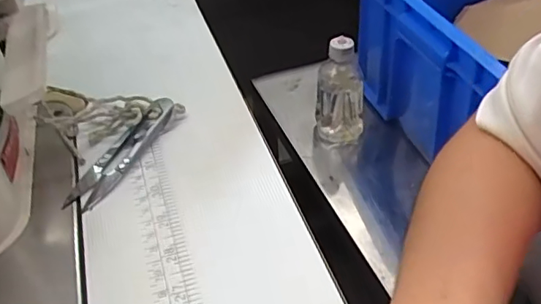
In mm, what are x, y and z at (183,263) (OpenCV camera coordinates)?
(-46, 59, 290)

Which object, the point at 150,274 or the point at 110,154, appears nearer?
the point at 150,274

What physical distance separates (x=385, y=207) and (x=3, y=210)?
0.462 metres

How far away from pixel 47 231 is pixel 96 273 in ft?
0.240

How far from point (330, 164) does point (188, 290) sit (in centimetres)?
46.6

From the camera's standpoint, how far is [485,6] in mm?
752

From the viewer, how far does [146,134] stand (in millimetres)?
368

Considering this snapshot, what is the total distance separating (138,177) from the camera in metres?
0.341

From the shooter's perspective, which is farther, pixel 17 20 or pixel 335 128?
pixel 335 128

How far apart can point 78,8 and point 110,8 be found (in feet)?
0.099

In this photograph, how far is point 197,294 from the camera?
275 millimetres

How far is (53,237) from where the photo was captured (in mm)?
342

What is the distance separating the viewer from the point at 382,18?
757 mm

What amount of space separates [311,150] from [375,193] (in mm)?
118

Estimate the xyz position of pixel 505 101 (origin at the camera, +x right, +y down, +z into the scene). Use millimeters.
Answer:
(127, -27, 295)

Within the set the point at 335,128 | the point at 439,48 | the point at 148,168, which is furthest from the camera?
the point at 335,128

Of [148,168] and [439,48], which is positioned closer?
[148,168]

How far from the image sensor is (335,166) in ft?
2.372

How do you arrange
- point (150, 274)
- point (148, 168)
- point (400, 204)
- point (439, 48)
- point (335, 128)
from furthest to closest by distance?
point (335, 128), point (400, 204), point (439, 48), point (148, 168), point (150, 274)

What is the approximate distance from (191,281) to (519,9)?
633 millimetres

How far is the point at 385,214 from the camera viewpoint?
0.655 m

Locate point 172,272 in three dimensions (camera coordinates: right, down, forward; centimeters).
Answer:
(-5.1, 6.3, 28.6)

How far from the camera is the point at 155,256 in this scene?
0.965ft
